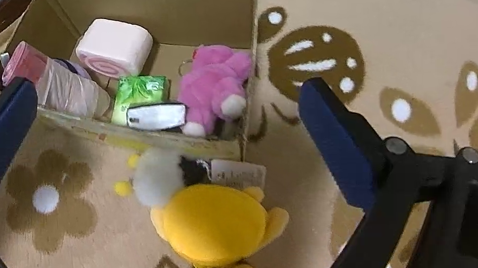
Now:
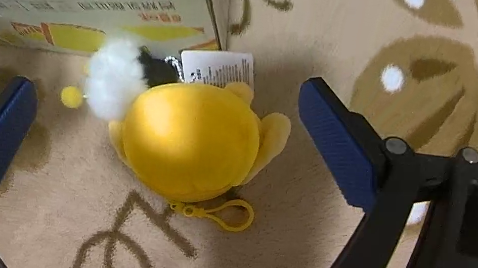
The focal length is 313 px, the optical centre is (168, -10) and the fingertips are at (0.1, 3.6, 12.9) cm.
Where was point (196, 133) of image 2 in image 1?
[218, 221]
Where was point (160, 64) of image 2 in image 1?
[193, 165]
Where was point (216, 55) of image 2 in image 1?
[238, 164]
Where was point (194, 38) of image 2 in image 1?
[224, 155]
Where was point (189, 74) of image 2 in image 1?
[215, 174]
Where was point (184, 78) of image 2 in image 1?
[211, 177]
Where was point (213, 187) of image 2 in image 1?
[228, 257]
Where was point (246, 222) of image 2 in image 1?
out of view
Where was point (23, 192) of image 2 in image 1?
[69, 252]
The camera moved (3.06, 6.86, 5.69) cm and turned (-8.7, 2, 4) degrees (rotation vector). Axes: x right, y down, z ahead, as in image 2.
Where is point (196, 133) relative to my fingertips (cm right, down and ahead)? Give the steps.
Same point in image 1: (218, 221)
Lens distortion: too large to triangulate
Depth ~ 16.5 cm
Right of the camera ~ 1.6 cm
Down from the camera ~ 8.2 cm
From the fingertips = (right, down, depth) - fingertips = (1.6, 8.2, 16.5) - (0.1, 3.6, 12.9) = (1.5, 4.6, 3.6) cm
If I closed now, would that point be between the fingertips? no
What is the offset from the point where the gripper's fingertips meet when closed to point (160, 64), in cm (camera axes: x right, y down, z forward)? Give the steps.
Same point in image 1: (193, 165)
Lens distortion: too large to triangulate
Depth ~ 22.6 cm
Right of the camera ~ -0.6 cm
Down from the camera ~ 5.5 cm
From the fingertips = (right, down, depth) - fingertips = (-0.6, 5.5, 22.6) - (0.1, 3.6, 12.9) = (-0.7, 1.9, 9.7) cm
If I closed now, would that point be between the fingertips? no
